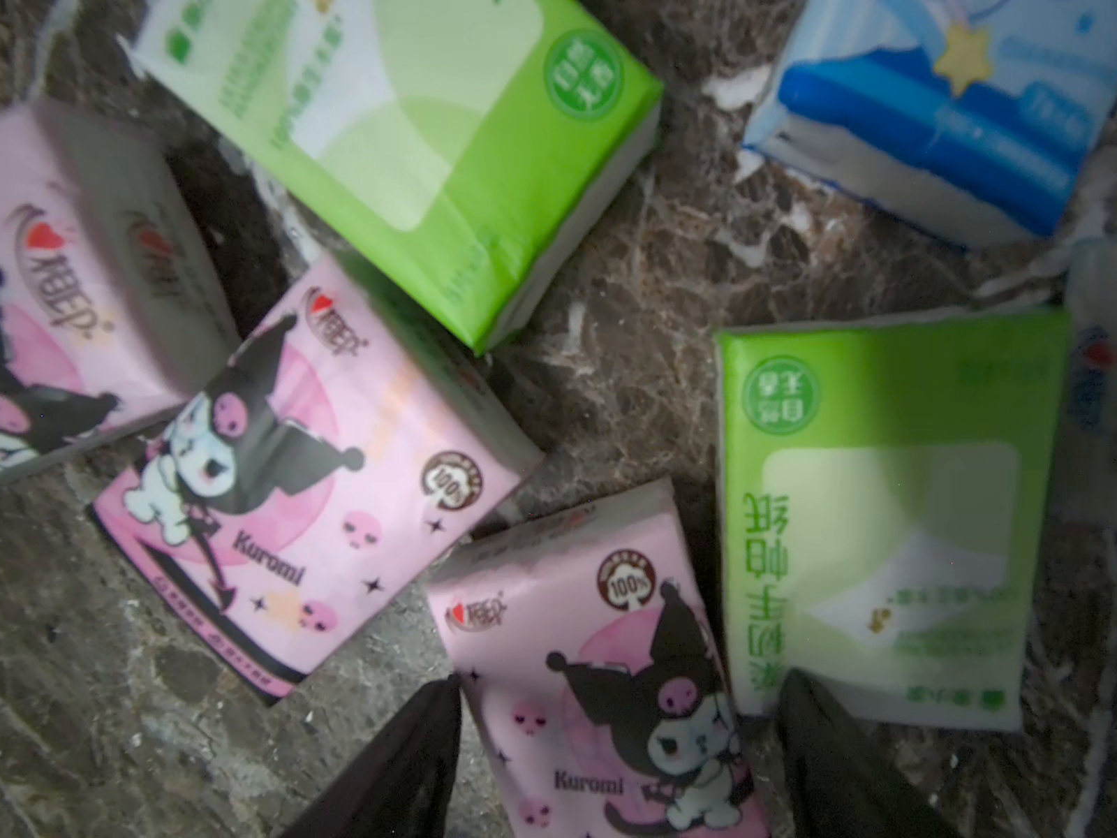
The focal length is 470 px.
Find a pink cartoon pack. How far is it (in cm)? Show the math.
Position in the image: (565, 725)
Opposite edges: (477, 726), (719, 657)
Span in the image = sqrt((719 - 477)**2 + (726 - 657)**2) = 252 px
Actual span ~ 5.0 cm
Distance from the camera = focal length * actual span / span in the image = 470 * 5.0 / 252 = 9.3 cm
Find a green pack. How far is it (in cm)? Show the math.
Position in the image: (870, 522)
Opposite edges: (866, 718), (893, 320)
Span in the image = sqrt((893 - 866)**2 + (718 - 320)**2) = 399 px
Actual span ~ 6.8 cm
Distance from the camera = focal length * actual span / span in the image = 470 * 6.8 / 399 = 8.0 cm
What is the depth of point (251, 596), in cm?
9.0
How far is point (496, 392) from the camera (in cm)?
11.1
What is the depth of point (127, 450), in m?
0.118
